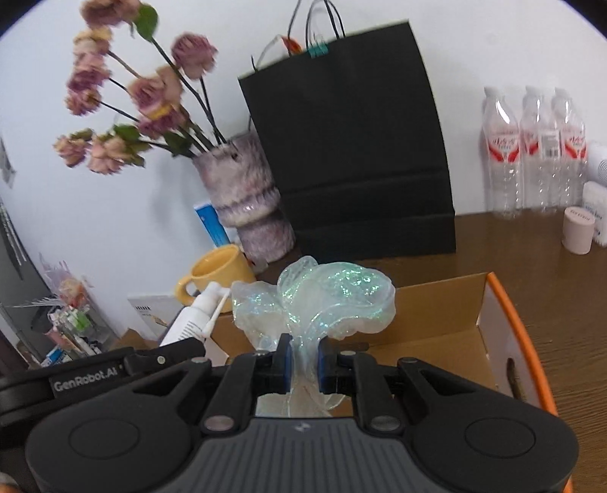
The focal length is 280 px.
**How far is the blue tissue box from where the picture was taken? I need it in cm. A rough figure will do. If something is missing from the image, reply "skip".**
skip

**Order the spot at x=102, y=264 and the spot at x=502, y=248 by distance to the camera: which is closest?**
spot at x=502, y=248

